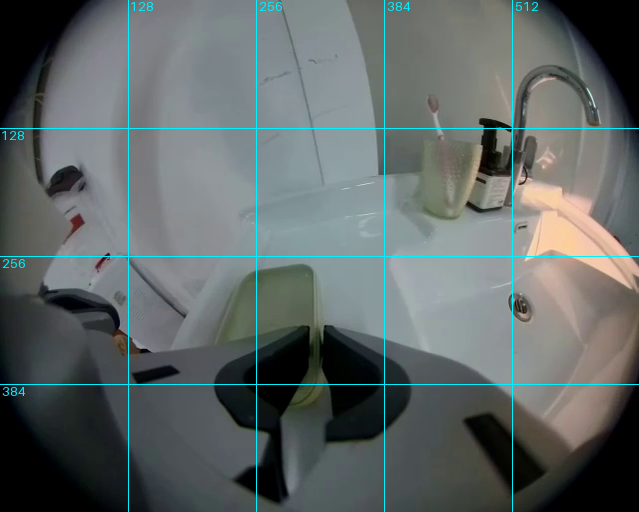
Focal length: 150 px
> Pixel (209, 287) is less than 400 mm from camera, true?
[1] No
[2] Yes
2
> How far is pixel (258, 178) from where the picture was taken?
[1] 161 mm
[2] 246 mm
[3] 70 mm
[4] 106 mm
2
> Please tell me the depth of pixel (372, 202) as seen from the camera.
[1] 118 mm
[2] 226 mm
2
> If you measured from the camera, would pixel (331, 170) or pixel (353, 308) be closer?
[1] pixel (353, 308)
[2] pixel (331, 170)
1
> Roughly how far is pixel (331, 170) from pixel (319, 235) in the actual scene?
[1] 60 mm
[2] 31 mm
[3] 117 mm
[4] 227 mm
3
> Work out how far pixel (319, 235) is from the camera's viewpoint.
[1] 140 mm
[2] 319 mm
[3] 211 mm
3
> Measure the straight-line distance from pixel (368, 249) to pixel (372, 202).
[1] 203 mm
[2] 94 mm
2
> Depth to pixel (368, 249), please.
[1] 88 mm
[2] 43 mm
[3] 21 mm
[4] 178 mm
4
